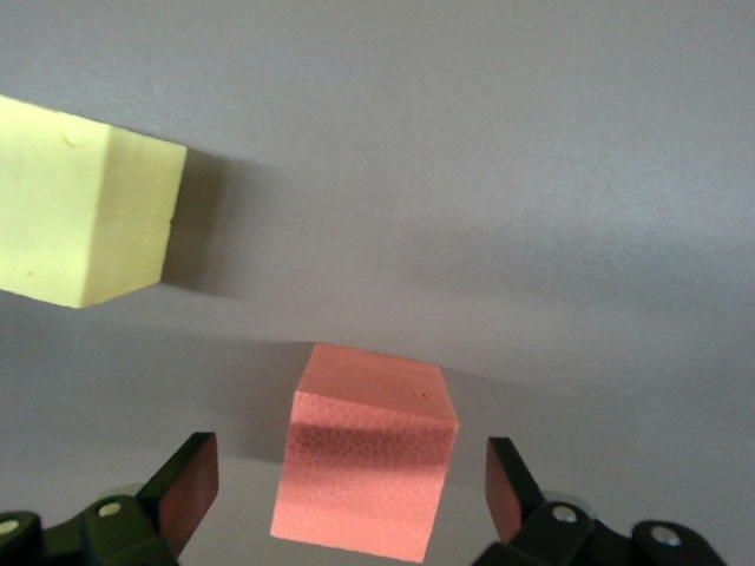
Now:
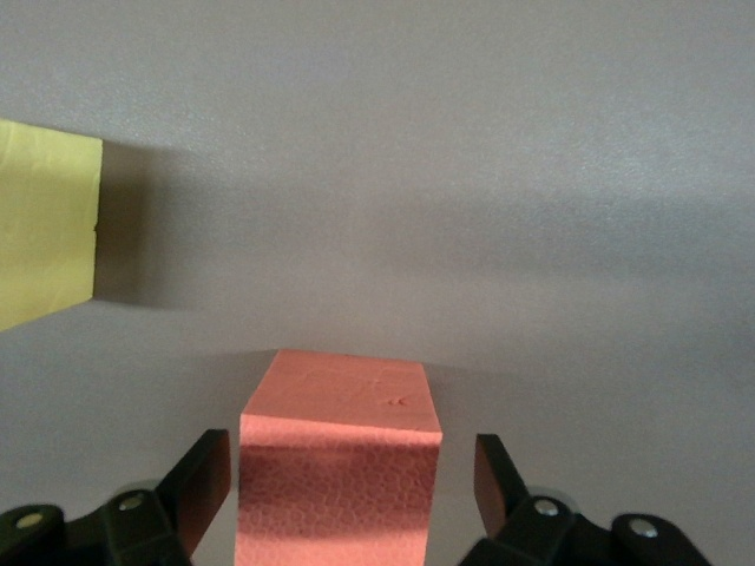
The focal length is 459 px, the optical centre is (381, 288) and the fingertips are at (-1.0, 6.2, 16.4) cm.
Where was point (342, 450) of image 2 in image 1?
[375, 429]
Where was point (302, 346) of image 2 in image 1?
[337, 341]
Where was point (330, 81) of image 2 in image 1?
[387, 117]
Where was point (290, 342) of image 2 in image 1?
[327, 337]
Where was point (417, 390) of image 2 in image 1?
[436, 387]
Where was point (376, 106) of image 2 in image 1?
[424, 142]
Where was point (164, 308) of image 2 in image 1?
[221, 296]
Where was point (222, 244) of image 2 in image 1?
[277, 246]
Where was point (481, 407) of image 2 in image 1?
[486, 409]
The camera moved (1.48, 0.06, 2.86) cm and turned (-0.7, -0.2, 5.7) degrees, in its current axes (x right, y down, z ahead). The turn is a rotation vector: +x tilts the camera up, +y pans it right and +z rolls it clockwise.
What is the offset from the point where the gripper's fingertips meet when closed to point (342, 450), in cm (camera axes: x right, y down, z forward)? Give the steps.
In image 1: (375, 429)
Lens distortion: small
With the camera's turn undone = (375, 429) rotated by (0.7, 0.2, -5.7) degrees = (390, 423)
Disparity in x = 390 − 342 = 48 px
Pixels from centre = 390 − 381 = 9 px
Depth = (focal length × move right − pixels from centre × move ahead) / disparity = (459 × 1.48 − 9 × 2.86) / 48 = (679.32 − 25.74) / 48 = 653.58 / 48 = 13.6 cm
Right of the camera = (x − centre x) × depth / focal length = (342 − 381) × 13.6 / 459 = -1.2 cm
Down from the camera = (y − centre y) × depth / focal length = (450 − 288) × 13.6 / 459 = 4.8 cm
From the fingertips = (right, down, depth) − fingertips = (-1.2, 4.8, 13.6) − (-1.0, 6.2, 16.4) = (-0.2, -1.4, -2.8) cm
If I closed now, would that point be between the fingertips? maybe
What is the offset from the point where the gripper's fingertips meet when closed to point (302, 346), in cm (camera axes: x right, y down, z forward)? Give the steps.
In image 1: (337, 341)
Lens distortion: small
With the camera's turn undone = (337, 341) rotated by (0.7, 0.2, -5.7) degrees = (344, 339)
Disparity in x = 344 − 302 = 42 px
Pixels from centre = 344 − 381 = -37 px
Depth = (focal length × move right − pixels from centre × move ahead) / disparity = (459 × 1.48 − (-37) × 2.86) / 42 = (679.32 − (-105.82)) / 42 = 785.14 / 42 = 18.7 cm
Right of the camera = (x − centre x) × depth / focal length = (302 − 381) × 18.7 / 459 = -3.2 cm
Down from the camera = (y − centre y) × depth / focal length = (346 − 288) × 18.7 / 459 = 2.4 cm
From the fingertips = (right, down, depth) − fingertips = (-3.2, 2.4, 18.7) − (-1.0, 6.2, 16.4) = (-2.2, -3.8, 2.3) cm
If I closed now, would that point be between the fingertips? no
